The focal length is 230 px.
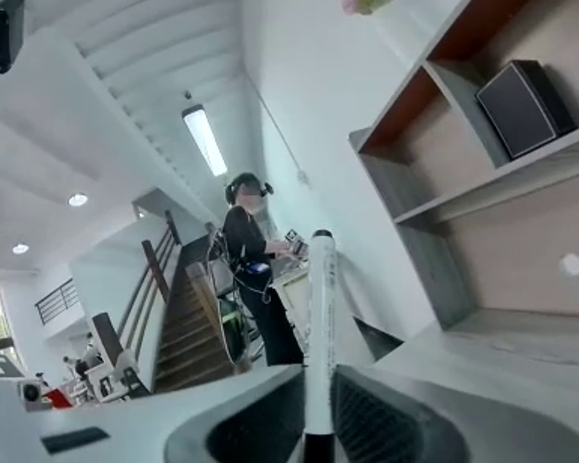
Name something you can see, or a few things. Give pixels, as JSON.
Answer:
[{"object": "black box", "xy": [522, 107]}]

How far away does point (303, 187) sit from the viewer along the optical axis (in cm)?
158.7

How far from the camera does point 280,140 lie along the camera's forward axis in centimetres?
161.4

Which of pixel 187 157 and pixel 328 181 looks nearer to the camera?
pixel 328 181

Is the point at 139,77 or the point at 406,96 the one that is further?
the point at 139,77

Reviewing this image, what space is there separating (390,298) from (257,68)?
5.382ft

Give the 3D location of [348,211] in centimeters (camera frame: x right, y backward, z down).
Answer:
(28.4, -108.4, -10.3)

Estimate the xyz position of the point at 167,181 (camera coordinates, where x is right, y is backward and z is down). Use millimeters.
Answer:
(-1315, -2344, -557)

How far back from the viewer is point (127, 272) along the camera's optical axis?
2938mm

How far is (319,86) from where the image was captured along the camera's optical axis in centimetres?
83.0

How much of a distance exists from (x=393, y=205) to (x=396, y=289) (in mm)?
585

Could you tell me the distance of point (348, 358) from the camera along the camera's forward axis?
105.0 centimetres

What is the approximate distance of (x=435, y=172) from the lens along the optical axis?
455mm

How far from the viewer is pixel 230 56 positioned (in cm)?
152.7

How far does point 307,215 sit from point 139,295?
2.803m

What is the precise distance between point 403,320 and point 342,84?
104.6 centimetres

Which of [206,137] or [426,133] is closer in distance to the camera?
[426,133]

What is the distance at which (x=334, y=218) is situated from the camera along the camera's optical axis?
4.251ft
